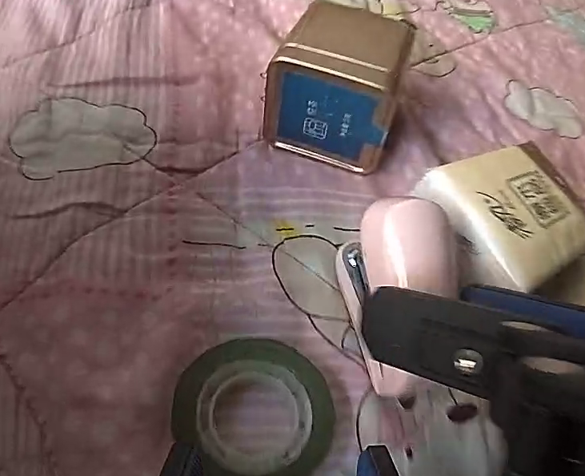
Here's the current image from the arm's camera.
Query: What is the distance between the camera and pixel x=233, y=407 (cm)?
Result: roughly 14.1 centimetres
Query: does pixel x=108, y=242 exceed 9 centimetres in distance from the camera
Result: yes
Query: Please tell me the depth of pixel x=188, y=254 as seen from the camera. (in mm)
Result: roughly 167 millimetres
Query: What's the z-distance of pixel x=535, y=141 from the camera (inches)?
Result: roughly 9.3 inches
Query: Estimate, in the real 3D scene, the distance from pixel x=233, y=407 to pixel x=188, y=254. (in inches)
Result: roughly 2.2 inches
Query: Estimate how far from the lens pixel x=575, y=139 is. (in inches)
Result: roughly 9.8 inches
